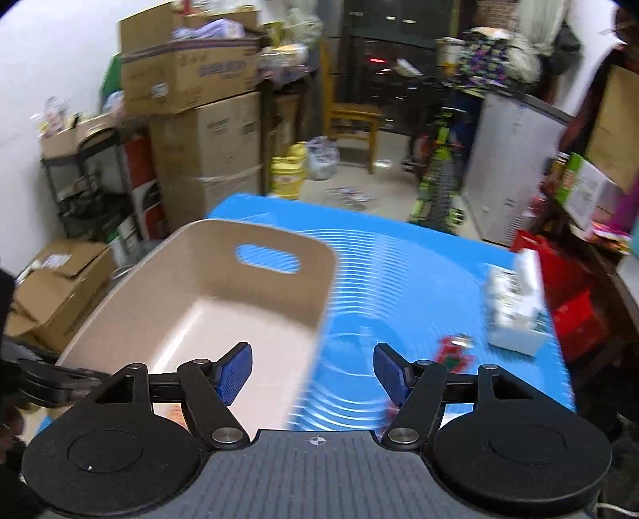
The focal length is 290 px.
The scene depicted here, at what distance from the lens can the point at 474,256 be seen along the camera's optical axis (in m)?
0.526

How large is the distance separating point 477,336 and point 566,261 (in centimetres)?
80.7

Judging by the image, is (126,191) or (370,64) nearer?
(126,191)

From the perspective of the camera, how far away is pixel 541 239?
0.970 m

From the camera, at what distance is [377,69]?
2.402 meters

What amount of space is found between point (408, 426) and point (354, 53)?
3.237m

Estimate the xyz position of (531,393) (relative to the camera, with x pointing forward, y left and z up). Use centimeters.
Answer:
(6.5, -6.2, -3.2)

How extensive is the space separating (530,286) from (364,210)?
4.093 feet

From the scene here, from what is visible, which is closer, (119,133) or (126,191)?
(119,133)

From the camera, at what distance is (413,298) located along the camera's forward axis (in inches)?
17.11

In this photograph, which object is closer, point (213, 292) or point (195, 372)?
point (195, 372)

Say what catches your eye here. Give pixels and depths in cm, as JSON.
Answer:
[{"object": "tissue pack", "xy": [514, 308], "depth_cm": 33.1}]

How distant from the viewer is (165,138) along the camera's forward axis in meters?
0.852

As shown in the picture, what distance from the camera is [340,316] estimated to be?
401mm

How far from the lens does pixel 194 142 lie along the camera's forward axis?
83.6cm

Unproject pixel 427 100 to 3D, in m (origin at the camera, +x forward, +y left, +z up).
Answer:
(1.215, -0.544, 0.904)

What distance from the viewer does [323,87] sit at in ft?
5.362

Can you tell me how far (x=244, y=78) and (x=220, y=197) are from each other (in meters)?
0.475
